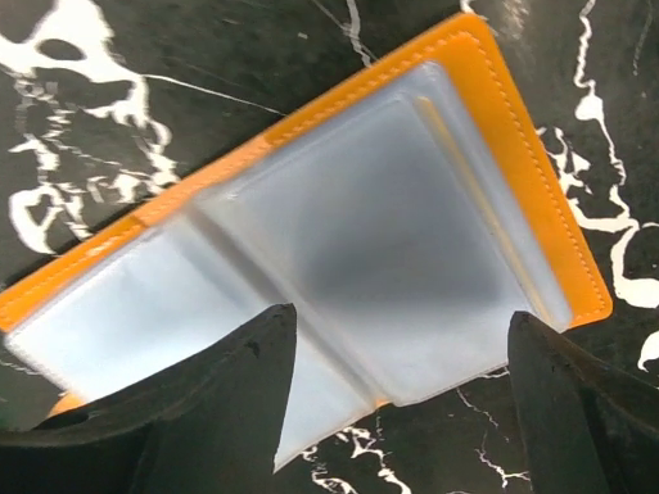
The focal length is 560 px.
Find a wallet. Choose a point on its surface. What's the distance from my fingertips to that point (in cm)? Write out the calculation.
Where the fingertips would meet: pixel (398, 321), depth: about 14.9 cm
Wallet: pixel (382, 217), depth: about 14.4 cm
Forward = object depth - fingertip depth = 14.4 - 14.9 = -0.5 cm
Right of the fingertips: about -0.4 cm
Down from the fingertips: about -2.8 cm
Total distance = sqrt(forward^2 + right^2 + down^2) = sqrt((-0.5)^2 + (-0.4)^2 + (-2.8)^2) = 2.9 cm
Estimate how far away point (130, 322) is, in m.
0.16
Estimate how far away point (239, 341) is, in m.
0.11
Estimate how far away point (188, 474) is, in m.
0.08
